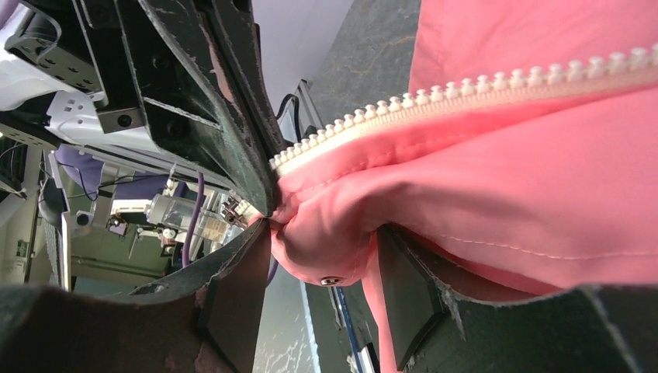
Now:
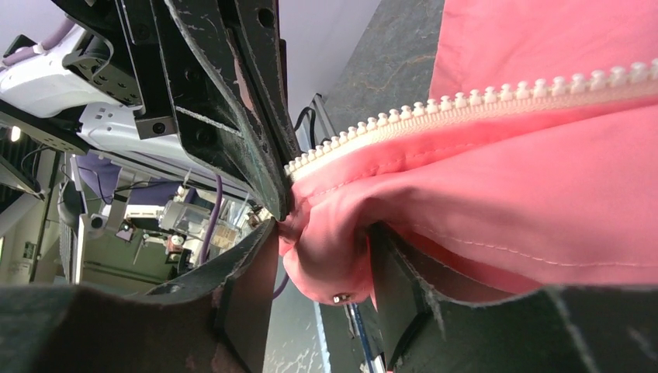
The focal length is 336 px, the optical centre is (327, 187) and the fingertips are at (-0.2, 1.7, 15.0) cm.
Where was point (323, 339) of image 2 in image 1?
[311, 331]
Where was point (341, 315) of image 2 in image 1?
[327, 307]
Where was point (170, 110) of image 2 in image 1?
[136, 101]
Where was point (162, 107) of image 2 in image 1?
[127, 98]
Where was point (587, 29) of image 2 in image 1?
[573, 0]
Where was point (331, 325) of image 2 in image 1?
[319, 317]
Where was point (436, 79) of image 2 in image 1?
[417, 60]
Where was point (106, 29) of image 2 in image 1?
[53, 9]
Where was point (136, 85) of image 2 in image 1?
[93, 72]
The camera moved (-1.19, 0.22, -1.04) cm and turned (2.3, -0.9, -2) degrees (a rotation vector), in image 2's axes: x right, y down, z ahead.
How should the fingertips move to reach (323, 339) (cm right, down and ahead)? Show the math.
Match in image 1: (311, 331)
Lens distortion: small
Corrected for the turn = (311, 331) rotated by (-2.3, 0.9, 2) degrees = (311, 347)
Parallax in x = 311 − 323 = -12 px
Pixels from centre = 311 − 327 = -16 px
Depth = (focal length × move right − pixels from centre × move ahead) ÷ parallax = (336 × (-1.19) − (-16) × (-1.04)) ÷ (-12) = (-399.84 − 16.64) ÷ (-12) = -416.48 ÷ (-12) = 34.7 cm
Right of the camera = (x − centre x) × depth ÷ focal length = (323 − 327) × 34.7 ÷ 336 = -0.4 cm
Down from the camera = (y − centre y) × depth ÷ focal length = (339 − 187) × 34.7 ÷ 336 = 15.7 cm
Offset = (right, down, depth) − fingertips = (-0.4, 15.7, 34.7) − (-0.2, 1.7, 15.0) = (-0.2, 14.0, 19.7) cm
If I closed now, would that point be between the fingertips? no
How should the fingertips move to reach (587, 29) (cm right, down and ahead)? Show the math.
Match in image 1: (573, 0)
Lens distortion: small
Corrected for the turn = (573, 0) rotated by (-2.3, 0.9, 2) degrees = (582, 24)
Parallax in x = 582 − 587 = -5 px, too small to triangulate
Estimated depth ≈ 19.7 cm
Right of the camera ≈ 15.4 cm
Down from the camera ≈ -9.4 cm
Offset = (right, down, depth) − fingertips = (15.4, -9.4, 19.7) − (-0.2, 1.7, 15.0) = (15.6, -11.1, 4.7) cm
If I closed now, would that point be between the fingertips? no
